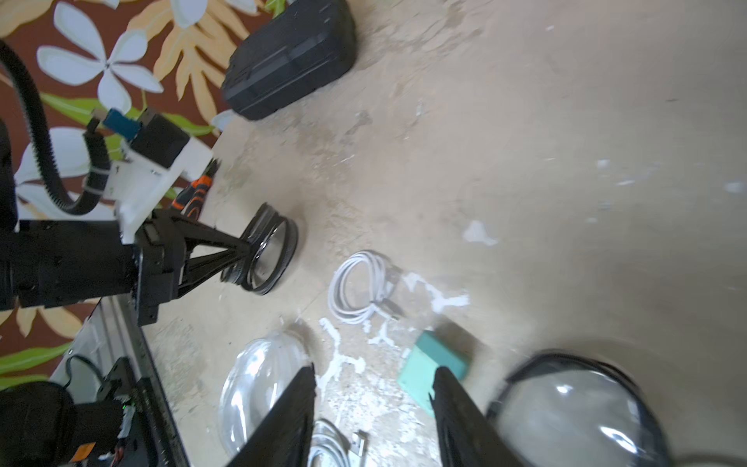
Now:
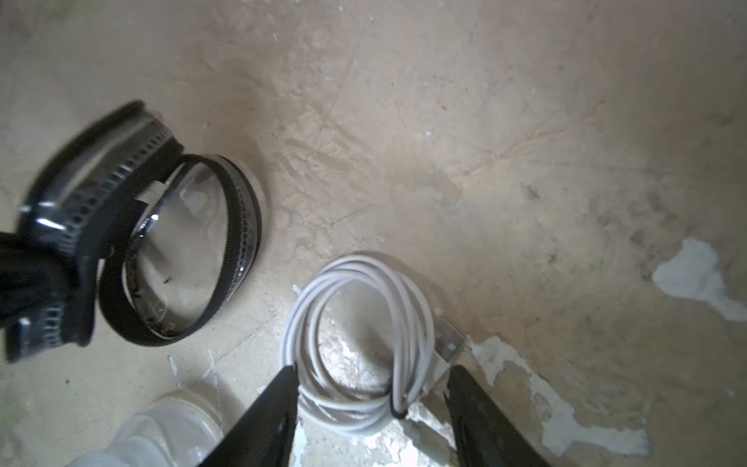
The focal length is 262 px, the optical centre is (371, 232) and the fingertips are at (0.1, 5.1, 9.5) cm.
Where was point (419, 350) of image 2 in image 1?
[379, 276]
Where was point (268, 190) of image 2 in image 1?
[324, 235]
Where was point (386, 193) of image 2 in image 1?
[369, 227]
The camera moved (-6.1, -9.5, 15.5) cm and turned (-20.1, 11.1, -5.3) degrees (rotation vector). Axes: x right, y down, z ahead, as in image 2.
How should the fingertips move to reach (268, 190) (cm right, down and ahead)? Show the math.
Match in image 1: (324, 235)
Lens distortion: small
Without the rotation = (324, 235) rotated by (20.1, -11.1, 5.3) degrees = (268, 129)
Parallax in y = 129 − 190 = -61 px
Pixels from centre = 129 − 232 = -103 px
Depth = (focal length × move down − pixels from centre × move ahead) ÷ parallax = (262 × (-9.5) − (-103) × 15.5) ÷ (-61) = (-2489 − (-1596.5)) ÷ (-61) = -892.5 ÷ (-61) = 14.6 cm
Right of the camera ≈ -5.8 cm
Down from the camera ≈ -2.2 cm
Offset = (right, down, depth) − fingertips = (-5.8, -2.2, 14.6) − (0.1, 5.1, 9.5) = (-5.9, -7.3, 5.1) cm
Would the fingertips close on that exact spot? no
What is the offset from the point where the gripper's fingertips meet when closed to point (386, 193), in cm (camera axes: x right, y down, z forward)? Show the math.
Match in image 1: (369, 227)
Lens distortion: small
Without the rotation = (369, 227) rotated by (20.1, -11.1, 5.3) degrees = (320, 126)
Parallax in y = 126 − 193 = -67 px
Pixels from centre = 126 − 232 = -106 px
Depth = (focal length × move down − pixels from centre × move ahead) ÷ parallax = (262 × (-9.5) − (-106) × 15.5) ÷ (-67) = (-2489 − (-1643)) ÷ (-67) = -846 ÷ (-67) = 12.6 cm
Right of the camera ≈ 0.7 cm
Down from the camera ≈ -1.7 cm
Offset = (right, down, depth) − fingertips = (0.7, -1.7, 12.6) − (0.1, 5.1, 9.5) = (0.6, -6.8, 3.1) cm
Would the fingertips close on that exact spot? no
